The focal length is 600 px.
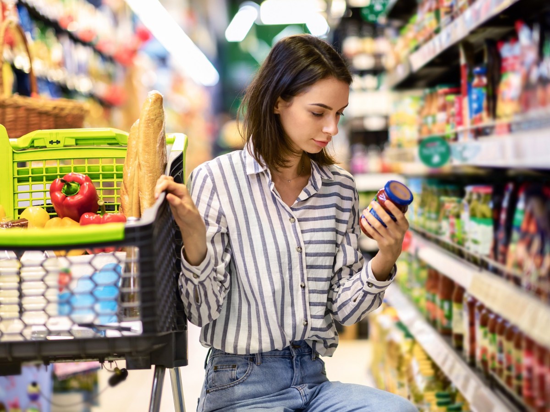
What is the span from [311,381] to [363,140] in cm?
440

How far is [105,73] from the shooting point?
20.3ft

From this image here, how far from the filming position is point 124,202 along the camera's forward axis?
1535mm

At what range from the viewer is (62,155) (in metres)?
1.75

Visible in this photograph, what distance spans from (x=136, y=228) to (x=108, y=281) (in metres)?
0.15

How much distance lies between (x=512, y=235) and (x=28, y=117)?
169 cm

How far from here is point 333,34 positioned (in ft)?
18.4

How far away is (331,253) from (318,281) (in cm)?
9

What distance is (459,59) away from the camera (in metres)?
2.74

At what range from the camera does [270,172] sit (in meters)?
1.70

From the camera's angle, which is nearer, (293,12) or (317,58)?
(317,58)

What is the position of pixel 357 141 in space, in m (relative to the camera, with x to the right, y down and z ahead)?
(0.79, -0.62, 5.73)

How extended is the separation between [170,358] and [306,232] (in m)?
0.53

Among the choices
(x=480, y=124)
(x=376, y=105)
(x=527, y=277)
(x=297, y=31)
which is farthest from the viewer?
(x=297, y=31)

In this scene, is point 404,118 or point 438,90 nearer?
point 438,90

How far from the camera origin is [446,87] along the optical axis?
8.65 feet

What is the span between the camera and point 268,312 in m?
1.58

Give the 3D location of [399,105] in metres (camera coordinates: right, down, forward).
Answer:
(0.77, -0.62, 3.66)

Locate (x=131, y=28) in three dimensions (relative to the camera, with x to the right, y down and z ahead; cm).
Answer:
(-209, -260, 871)

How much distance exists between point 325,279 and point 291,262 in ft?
0.36

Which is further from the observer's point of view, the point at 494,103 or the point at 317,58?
the point at 494,103

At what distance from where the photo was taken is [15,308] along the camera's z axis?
1196 mm

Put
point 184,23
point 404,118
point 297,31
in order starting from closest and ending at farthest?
point 404,118 → point 184,23 → point 297,31
